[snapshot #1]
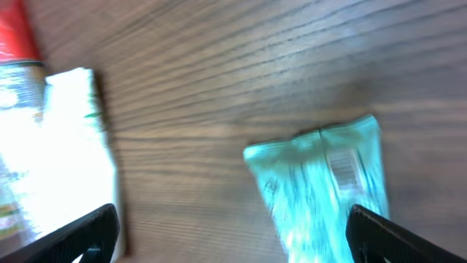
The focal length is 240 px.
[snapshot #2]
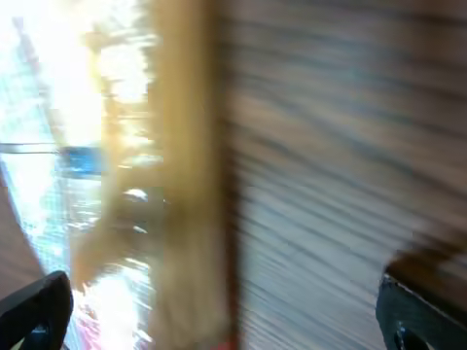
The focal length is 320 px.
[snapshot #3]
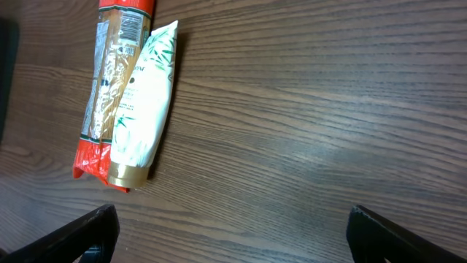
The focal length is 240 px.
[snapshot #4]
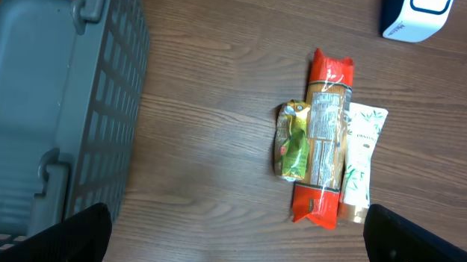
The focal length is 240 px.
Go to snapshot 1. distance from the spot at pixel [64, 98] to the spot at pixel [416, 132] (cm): 26.8
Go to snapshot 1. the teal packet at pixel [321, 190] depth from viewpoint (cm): 15.3
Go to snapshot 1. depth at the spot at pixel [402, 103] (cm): 13.8
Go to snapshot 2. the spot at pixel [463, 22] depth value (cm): 6.8
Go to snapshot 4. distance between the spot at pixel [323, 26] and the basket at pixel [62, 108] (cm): 45.7
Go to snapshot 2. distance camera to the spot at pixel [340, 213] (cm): 9.6
